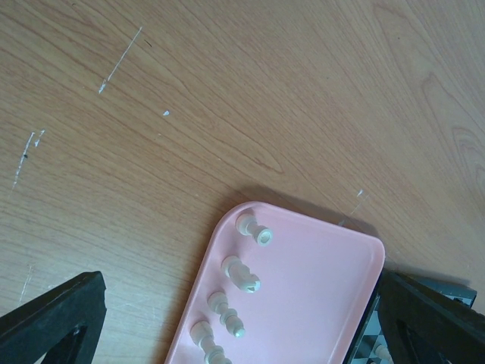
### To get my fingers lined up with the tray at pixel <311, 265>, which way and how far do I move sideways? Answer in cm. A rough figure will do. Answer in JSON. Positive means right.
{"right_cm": 7}

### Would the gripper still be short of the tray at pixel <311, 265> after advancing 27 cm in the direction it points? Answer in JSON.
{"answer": false}

